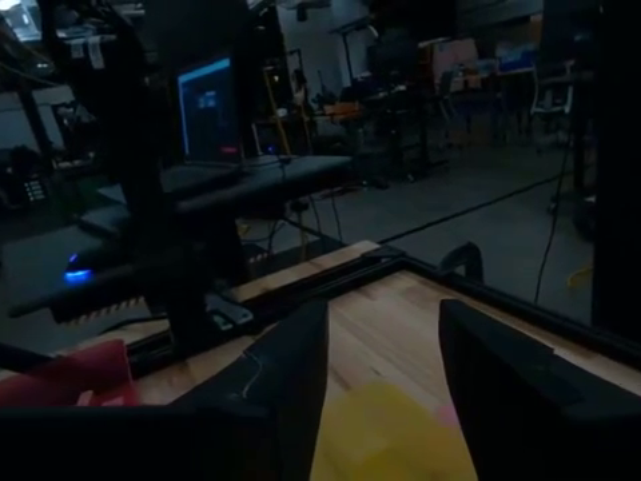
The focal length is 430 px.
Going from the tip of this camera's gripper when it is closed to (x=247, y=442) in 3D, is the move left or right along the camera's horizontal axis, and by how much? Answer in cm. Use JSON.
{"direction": "left", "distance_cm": 2.5}

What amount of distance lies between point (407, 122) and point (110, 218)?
422.1cm

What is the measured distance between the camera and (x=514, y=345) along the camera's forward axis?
0.250ft

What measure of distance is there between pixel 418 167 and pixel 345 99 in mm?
1138

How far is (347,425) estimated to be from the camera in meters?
0.41

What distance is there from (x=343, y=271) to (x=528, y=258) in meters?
2.12

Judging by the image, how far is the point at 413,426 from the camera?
39.5cm

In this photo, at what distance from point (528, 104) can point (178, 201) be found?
17.008 ft

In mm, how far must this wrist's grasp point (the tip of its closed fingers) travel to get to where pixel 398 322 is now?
509

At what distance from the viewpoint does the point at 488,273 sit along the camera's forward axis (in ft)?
7.96

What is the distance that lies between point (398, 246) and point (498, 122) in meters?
3.15

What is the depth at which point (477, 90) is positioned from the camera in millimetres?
5221

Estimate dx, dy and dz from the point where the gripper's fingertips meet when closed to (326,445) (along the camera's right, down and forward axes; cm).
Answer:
(-1.1, 17.6, 30.1)

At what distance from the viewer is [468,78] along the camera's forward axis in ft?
16.52

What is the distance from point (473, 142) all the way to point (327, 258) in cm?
511.4

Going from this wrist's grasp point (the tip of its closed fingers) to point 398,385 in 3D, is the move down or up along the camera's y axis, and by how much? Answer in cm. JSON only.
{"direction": "down", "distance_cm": 14.3}

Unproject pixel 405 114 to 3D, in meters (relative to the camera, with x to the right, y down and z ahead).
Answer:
(0.961, -1.420, 4.820)

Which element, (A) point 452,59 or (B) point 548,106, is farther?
(A) point 452,59

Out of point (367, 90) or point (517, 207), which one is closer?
point (517, 207)

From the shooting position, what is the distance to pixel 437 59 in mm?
4867

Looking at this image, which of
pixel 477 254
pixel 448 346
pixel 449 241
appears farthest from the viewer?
pixel 449 241

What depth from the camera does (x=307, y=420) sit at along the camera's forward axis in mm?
80

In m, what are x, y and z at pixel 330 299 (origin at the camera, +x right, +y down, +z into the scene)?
(0.018, 0.096, 0.703)

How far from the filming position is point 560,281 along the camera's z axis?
2.19 metres

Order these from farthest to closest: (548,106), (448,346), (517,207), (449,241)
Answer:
(548,106), (517,207), (449,241), (448,346)

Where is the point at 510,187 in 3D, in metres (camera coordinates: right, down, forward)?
(1.743, -0.482, 3.849)

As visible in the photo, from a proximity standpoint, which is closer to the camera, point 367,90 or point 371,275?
point 371,275
